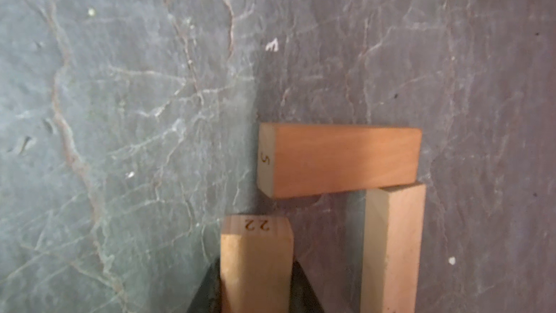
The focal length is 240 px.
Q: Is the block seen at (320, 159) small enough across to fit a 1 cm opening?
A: no
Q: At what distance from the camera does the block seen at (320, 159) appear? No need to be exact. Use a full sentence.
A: The block seen at (320, 159) has a depth from the camera of 9 cm.
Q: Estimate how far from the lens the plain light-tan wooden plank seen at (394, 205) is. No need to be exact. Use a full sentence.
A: The plain light-tan wooden plank seen at (394, 205) lies at roughly 11 cm from the camera.
